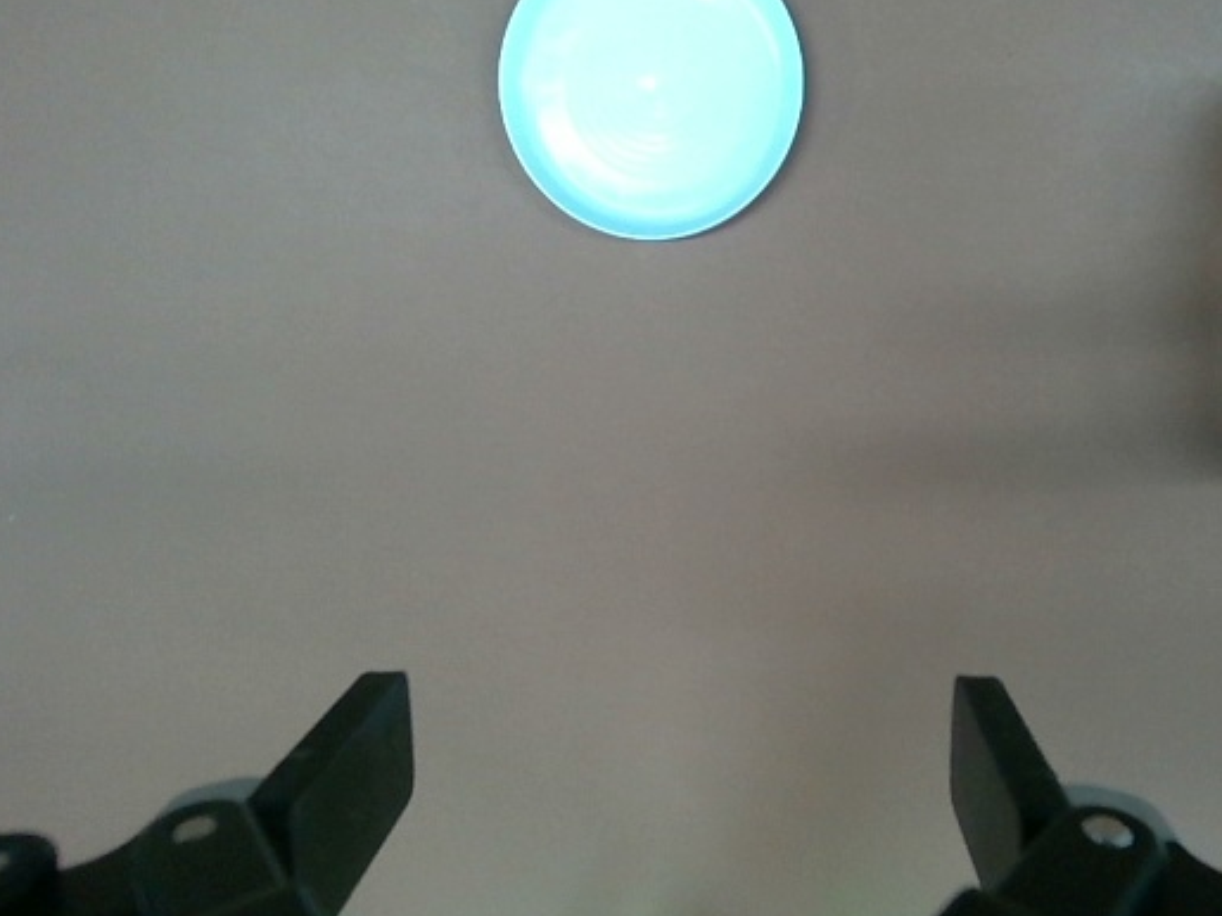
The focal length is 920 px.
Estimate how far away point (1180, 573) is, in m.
0.616
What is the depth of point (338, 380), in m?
0.613
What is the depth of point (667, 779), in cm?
65.6
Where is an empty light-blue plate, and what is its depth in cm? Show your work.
Location: (648, 79)
Edge pixels: (499, 81), (805, 81)
Span in pixels = 805 - 499 = 306 px
Real span ~ 18.7 cm
Depth = focal length * real span / span in pixels = 920 * 18.7 / 306 = 56.2 cm
